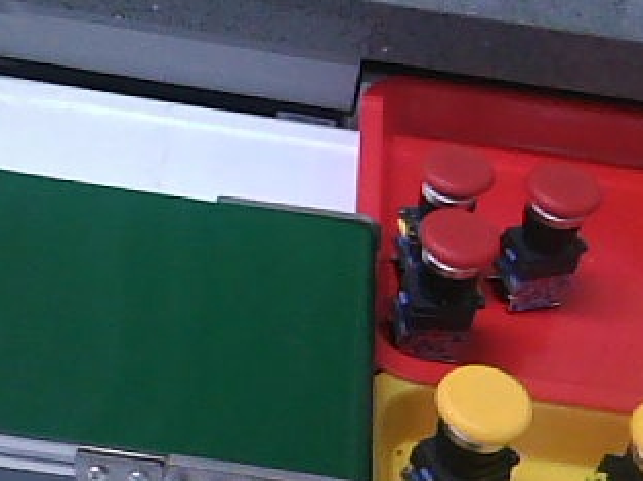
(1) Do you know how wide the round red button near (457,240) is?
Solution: approximately 3.5 cm
